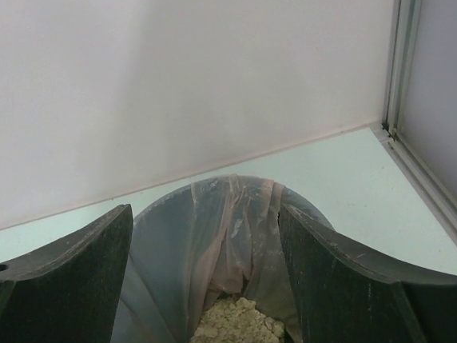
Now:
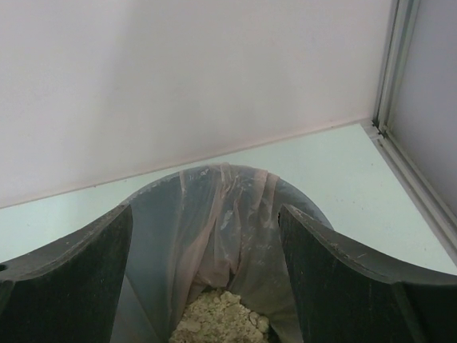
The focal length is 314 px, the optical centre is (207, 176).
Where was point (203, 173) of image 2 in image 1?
[213, 184]
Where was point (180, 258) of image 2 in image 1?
[194, 266]
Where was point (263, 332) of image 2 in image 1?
[278, 336]
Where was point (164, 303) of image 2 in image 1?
[182, 310]
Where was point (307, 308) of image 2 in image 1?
on the gripper
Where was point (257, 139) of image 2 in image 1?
[267, 147]
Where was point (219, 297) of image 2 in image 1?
[234, 303]
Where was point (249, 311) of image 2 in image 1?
[265, 316]
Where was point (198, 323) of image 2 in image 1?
[215, 329]
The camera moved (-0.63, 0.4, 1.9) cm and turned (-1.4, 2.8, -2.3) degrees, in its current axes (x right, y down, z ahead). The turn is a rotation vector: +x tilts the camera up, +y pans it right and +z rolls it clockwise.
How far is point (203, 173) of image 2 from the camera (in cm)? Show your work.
Match in image 1: (213, 184)
Lens distortion: small
With the camera's turn undone = (213, 184) rotated by (1.4, -2.8, 2.3) degrees = (197, 176)
Shift in x = 197 - 203 = -6 px, too small to triangulate
Depth by eye: about 32.0 cm
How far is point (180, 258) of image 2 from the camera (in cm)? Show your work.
Match in image 1: (194, 266)
Lens distortion: small
With the camera's turn undone = (194, 266) rotated by (1.4, -2.8, 2.3) degrees = (175, 257)
Shift in x = 175 - 180 = -5 px, too small to triangulate
Depth by eye: about 36.9 cm
